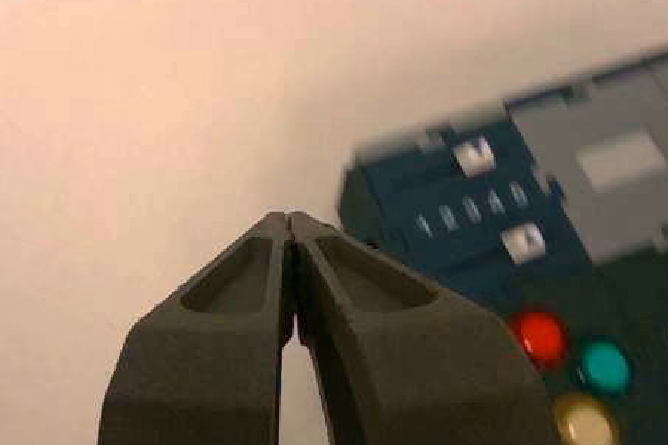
camera-to-red button at pixel (538, 330) distance = 0.33 m.
the green button at pixel (603, 359) depth = 0.32 m.
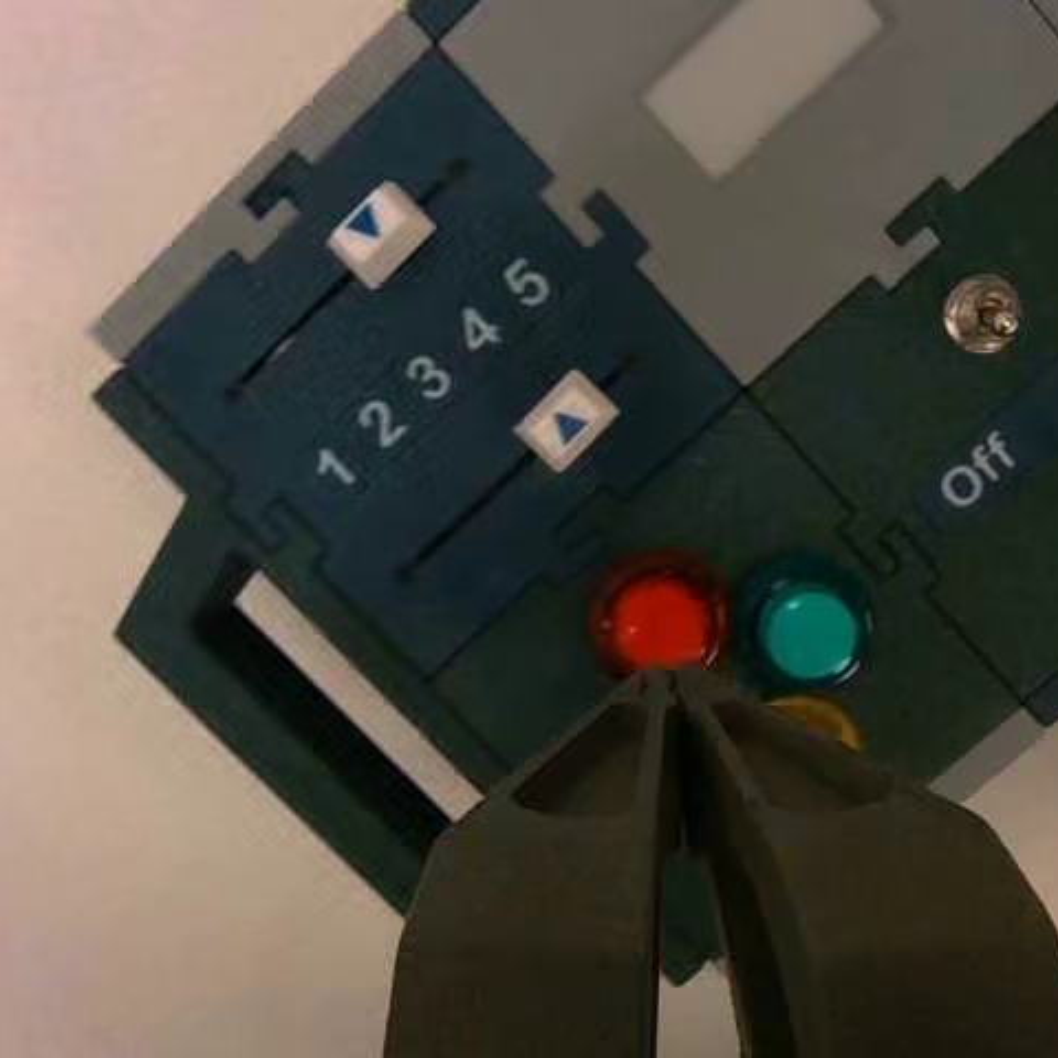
camera-to-green button at pixel (803, 629) distance = 0.21 m.
the red button at pixel (662, 596) depth = 0.21 m.
